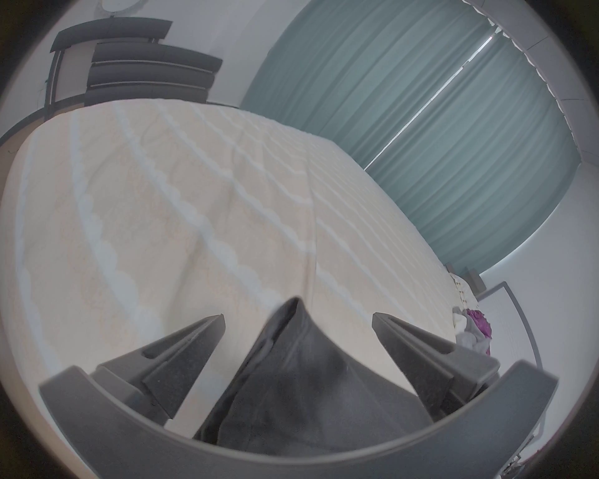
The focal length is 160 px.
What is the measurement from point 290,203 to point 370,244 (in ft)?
0.634

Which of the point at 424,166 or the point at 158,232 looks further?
the point at 424,166

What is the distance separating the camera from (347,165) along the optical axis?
2.489ft

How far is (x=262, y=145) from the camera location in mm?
293

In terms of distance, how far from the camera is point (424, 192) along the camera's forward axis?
1.163 meters

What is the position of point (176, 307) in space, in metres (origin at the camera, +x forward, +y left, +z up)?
(0.082, 0.078, -0.043)

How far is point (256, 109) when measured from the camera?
4.953ft

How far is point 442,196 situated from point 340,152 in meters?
1.021

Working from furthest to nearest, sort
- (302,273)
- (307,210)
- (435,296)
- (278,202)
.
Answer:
(435,296), (307,210), (278,202), (302,273)

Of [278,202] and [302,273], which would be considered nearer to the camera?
[302,273]

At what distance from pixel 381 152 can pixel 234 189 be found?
146.6 centimetres

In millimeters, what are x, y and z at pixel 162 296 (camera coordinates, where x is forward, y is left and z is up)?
(78, 85, -35)

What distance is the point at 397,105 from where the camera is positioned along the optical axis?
0.952 m

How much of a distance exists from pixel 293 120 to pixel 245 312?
1.820m

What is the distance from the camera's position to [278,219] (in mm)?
186

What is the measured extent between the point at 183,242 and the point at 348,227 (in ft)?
0.848

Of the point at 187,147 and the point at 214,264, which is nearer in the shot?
the point at 214,264

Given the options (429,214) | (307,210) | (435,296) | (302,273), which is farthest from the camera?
(429,214)

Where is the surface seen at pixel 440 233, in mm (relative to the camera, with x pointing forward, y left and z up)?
(1232, -1342, 58)

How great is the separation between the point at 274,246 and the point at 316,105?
1698mm

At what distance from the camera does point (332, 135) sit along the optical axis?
132.7cm

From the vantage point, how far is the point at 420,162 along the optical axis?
107.9 centimetres

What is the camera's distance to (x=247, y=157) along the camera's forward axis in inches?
9.19
